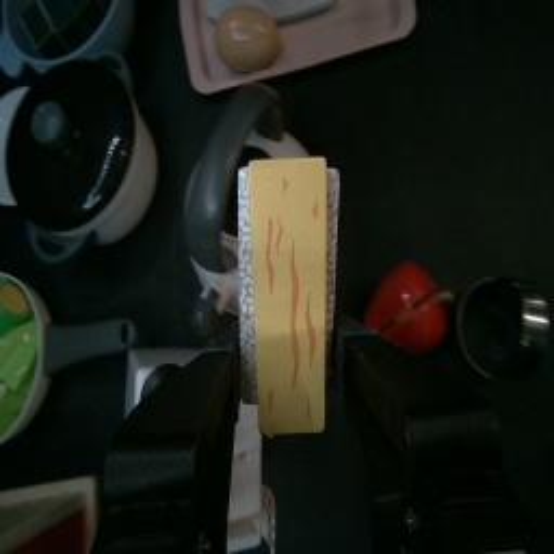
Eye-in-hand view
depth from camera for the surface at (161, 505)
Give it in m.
0.069 m
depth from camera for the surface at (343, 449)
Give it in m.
0.316 m
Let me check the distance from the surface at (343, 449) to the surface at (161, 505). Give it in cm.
27.4 cm
